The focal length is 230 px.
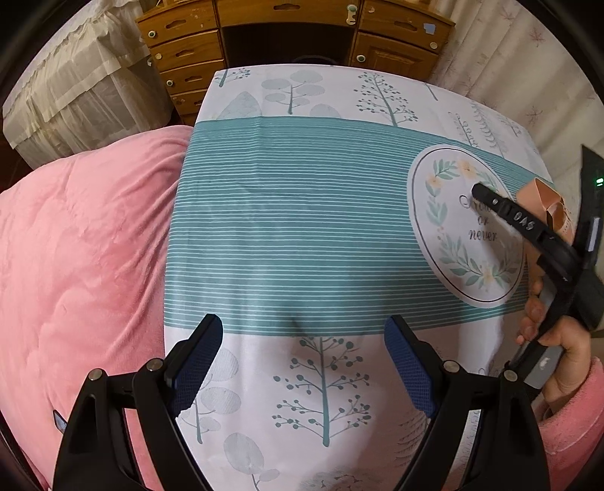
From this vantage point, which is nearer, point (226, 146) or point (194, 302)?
point (194, 302)

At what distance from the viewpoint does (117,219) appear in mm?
328

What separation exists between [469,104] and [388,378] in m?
0.451

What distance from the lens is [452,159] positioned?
8.96 inches

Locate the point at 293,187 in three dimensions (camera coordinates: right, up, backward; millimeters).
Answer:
(-7, 63, -209)

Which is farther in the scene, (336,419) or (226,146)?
(226,146)

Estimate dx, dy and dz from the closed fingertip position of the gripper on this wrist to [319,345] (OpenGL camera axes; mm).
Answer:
(15, -37, -47)

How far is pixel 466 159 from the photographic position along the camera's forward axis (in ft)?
0.754

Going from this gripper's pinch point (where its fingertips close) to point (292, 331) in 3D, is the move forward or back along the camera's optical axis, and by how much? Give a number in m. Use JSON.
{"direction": "forward", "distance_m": 0.049}

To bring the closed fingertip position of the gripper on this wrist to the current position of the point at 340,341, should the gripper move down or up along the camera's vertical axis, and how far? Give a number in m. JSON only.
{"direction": "down", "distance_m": 0.034}

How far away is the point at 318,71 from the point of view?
0.258 metres

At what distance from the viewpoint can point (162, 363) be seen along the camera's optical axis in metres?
0.071

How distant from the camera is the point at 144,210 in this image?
34.5 centimetres

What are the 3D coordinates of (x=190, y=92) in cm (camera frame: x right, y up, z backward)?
(-51.6, 76.3, -79.6)

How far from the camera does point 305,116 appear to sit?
0.232 m

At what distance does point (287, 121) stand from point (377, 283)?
195 mm

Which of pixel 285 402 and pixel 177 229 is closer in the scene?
pixel 285 402

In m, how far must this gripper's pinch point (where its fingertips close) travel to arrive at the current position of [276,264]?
0.070

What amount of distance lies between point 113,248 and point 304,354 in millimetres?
380

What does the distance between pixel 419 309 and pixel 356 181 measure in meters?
0.133

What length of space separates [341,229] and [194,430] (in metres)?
0.232

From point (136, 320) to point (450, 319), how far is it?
43.9cm

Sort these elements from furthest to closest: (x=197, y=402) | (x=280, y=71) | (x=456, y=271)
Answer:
(x=280, y=71)
(x=456, y=271)
(x=197, y=402)

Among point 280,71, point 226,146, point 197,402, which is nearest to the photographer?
point 197,402

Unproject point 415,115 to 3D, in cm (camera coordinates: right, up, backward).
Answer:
(15.3, 19.0, -24.3)

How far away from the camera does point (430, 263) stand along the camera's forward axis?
0.196 m

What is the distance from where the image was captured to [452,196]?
0.214 m
